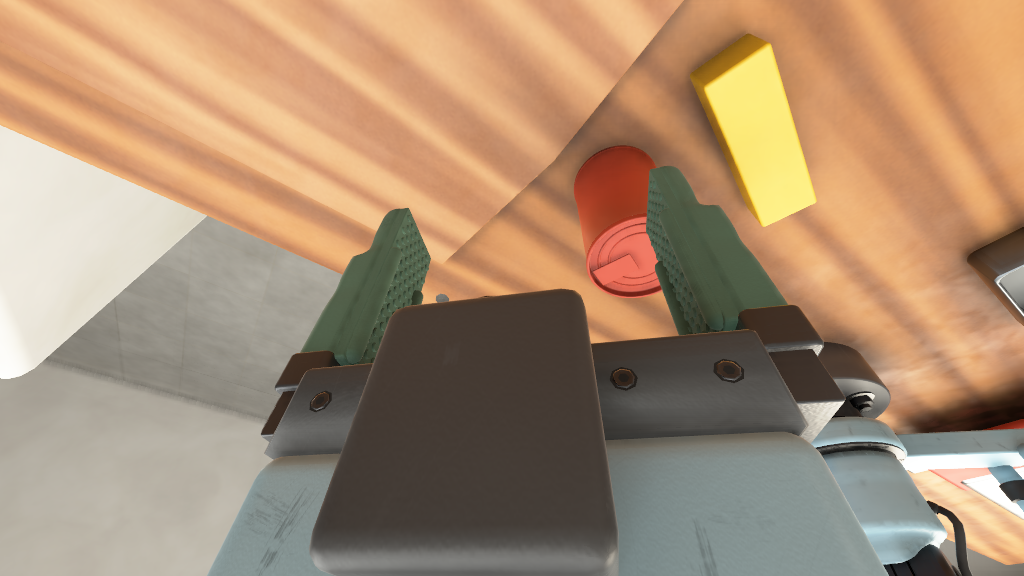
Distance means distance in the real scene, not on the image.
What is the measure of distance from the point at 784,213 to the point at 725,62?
0.116 m

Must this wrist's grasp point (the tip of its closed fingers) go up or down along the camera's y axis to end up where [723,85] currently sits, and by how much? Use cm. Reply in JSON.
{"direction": "up", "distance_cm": 8.3}

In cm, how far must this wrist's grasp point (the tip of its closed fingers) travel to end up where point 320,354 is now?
9.3

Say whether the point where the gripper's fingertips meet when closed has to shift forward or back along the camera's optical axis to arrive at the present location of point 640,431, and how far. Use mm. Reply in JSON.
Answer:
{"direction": "back", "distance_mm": 95}

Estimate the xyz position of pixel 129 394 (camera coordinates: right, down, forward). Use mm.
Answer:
(-2357, 656, 2295)

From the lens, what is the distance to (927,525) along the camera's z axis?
0.986 ft

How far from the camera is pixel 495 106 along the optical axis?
232 millimetres

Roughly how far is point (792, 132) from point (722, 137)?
38 mm

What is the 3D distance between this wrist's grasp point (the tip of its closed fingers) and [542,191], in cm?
14.0

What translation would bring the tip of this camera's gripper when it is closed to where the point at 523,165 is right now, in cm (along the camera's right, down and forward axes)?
(0.1, -5.6, 10.3)

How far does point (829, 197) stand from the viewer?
282 mm

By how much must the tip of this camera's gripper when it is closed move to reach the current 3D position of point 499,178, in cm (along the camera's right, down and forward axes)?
(-1.6, -4.9, 11.0)

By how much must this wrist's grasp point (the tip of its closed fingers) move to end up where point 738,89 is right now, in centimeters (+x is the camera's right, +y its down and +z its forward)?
(12.0, -8.2, 5.3)

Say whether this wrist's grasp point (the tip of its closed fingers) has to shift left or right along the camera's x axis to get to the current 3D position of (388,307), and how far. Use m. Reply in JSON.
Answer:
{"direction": "left", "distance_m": 0.049}

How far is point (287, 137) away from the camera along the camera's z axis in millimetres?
250

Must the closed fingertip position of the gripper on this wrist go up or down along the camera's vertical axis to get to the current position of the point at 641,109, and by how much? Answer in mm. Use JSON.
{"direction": "up", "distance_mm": 88}

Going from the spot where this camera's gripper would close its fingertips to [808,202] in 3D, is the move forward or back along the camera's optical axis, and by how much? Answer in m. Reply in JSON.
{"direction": "forward", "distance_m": 0.099}

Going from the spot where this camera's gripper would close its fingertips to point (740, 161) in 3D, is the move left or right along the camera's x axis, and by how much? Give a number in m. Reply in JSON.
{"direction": "right", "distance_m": 0.138}

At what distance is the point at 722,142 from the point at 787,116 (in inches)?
1.36

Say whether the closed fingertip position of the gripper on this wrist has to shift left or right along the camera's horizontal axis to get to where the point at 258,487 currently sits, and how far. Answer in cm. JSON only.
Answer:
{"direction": "left", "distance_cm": 5.1}
